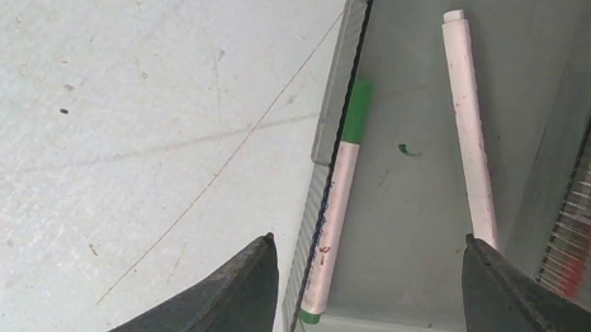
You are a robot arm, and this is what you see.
Need to know: does aligning with the white marker at x=467, y=134 require a leftward move of the jaws? Answer yes or no.
=> no
What forward distance along the gripper's pointing direction separates the fingertips from the white marker at x=467, y=134?
=> around 0.112 m
